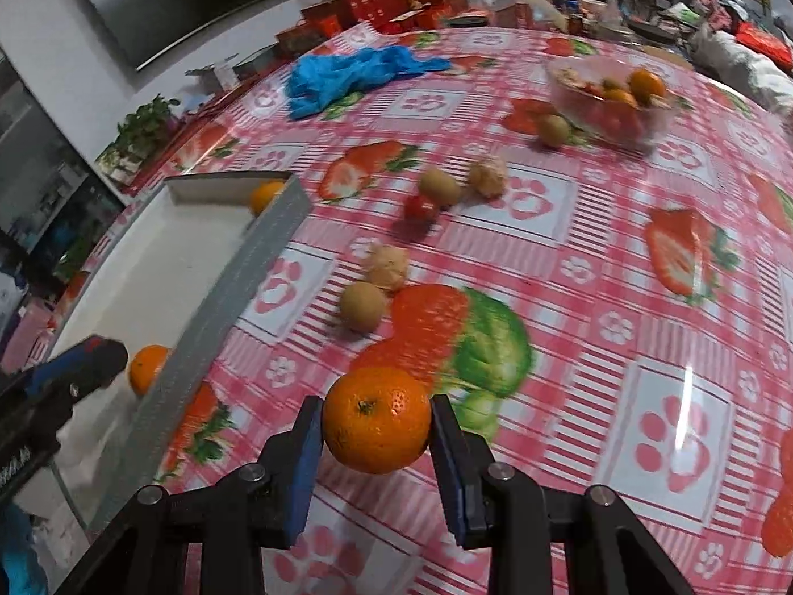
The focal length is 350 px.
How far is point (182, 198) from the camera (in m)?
0.337
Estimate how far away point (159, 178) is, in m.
0.335
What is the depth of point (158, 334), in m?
0.239
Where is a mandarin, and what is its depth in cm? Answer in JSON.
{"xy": [376, 417], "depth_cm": 9.9}
